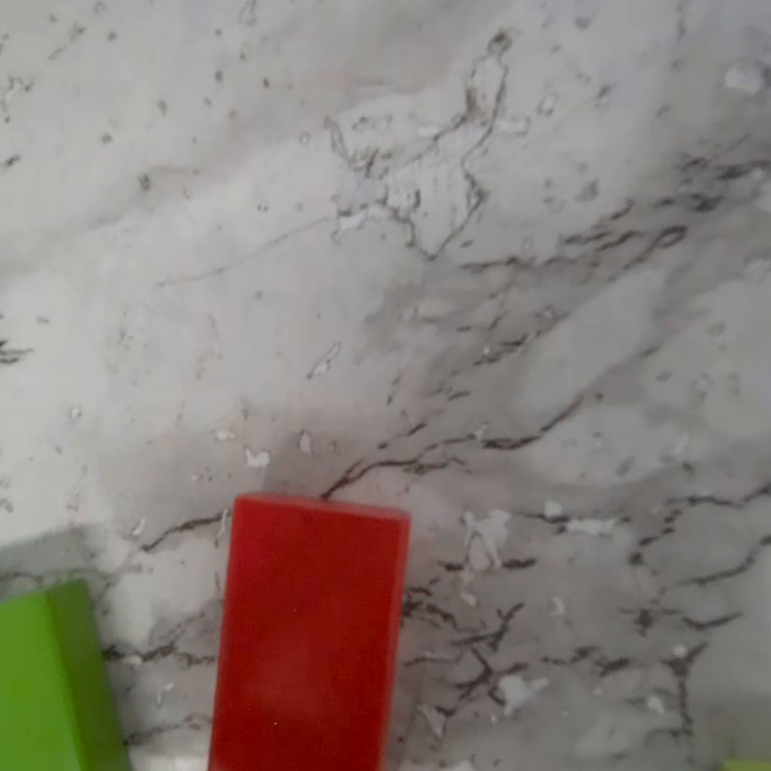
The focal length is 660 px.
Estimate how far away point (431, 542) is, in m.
0.120
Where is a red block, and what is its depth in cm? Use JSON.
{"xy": [306, 682], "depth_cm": 10.9}
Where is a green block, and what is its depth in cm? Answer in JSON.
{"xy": [14, 713], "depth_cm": 12.0}
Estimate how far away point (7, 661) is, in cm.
12.1
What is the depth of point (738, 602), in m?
0.109
